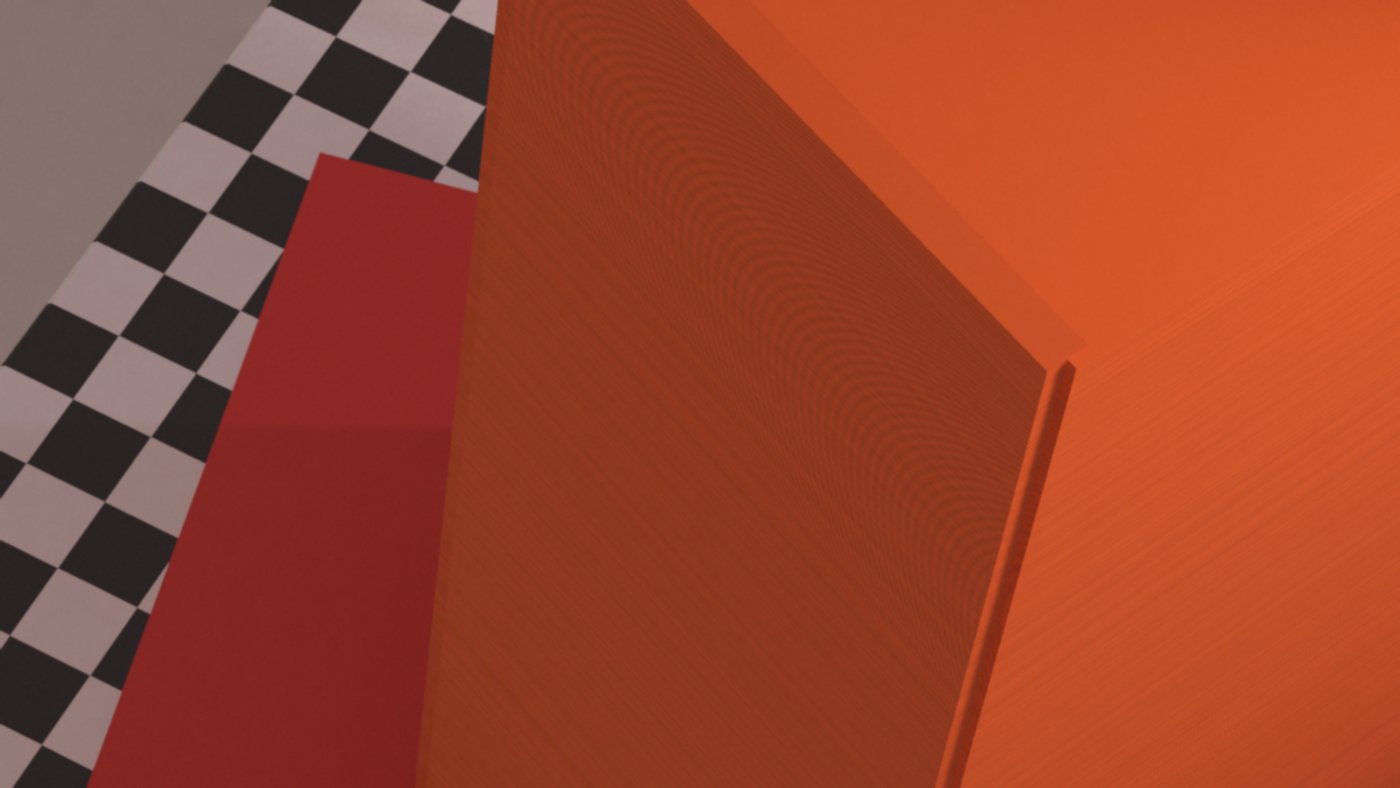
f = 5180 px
Input: Can you tell how far the surface at (424,531) is from the camera? [metres] Use a full sentence.
Output: Looking through the camera, the surface at (424,531) is about 1.93 meters away.
Input: Say the depth of the surface at (420,745). [metres] Use a full sentence.
Output: The distance between the lens and the surface at (420,745) is 1.81 meters.
Input: Can you tell me whether the surface at (483,719) or the surface at (644,334) is closer to the camera? Use a full sentence.
Output: Comparing the surface at (483,719) with the surface at (644,334), the nearer to the camera is the surface at (644,334).
Input: Distance of the surface at (1374,54) relative to the surface at (477,300)? [metres] Reply in plain English.
Output: Straight-line distance, the surface at (477,300) to the surface at (1374,54): 0.33 meters.
Input: what is distance of the surface at (1374,54) to the camera
[metres] Use a full sentence.
Output: The surface at (1374,54) appears at a camera distance of 1.37 meters.
Input: Need depth of the surface at (477,300) from the camera. [metres] Use a full sentence.
Output: Seen from the camera, the surface at (477,300) lies at a depth of 1.58 meters.
Input: The surface at (1041,295) is how far from the camera? [metres] Use a full sentence.
Output: The surface at (1041,295) appears at a camera distance of 1.32 meters.
